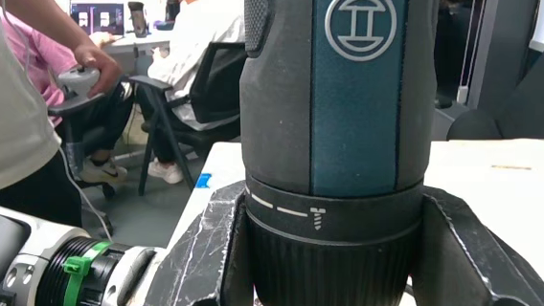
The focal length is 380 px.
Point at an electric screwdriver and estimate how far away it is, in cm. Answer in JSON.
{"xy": [337, 88], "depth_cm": 6.6}
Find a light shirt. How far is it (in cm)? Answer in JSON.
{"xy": [27, 142], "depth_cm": 65.2}
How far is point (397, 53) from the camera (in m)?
0.065
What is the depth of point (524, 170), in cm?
54.4
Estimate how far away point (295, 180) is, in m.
0.070
